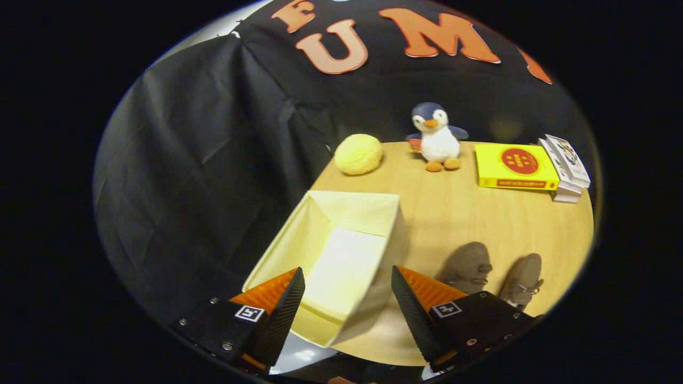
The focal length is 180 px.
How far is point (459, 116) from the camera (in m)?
0.495
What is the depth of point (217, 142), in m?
0.599
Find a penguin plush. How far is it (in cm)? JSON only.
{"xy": [437, 137], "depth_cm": 41.7}
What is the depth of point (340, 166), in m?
0.562
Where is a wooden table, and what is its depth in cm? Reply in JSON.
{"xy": [480, 223], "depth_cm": 31.1}
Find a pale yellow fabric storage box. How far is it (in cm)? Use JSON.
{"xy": [373, 211], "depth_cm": 30.2}
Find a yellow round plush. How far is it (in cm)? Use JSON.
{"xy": [358, 154], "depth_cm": 52.5}
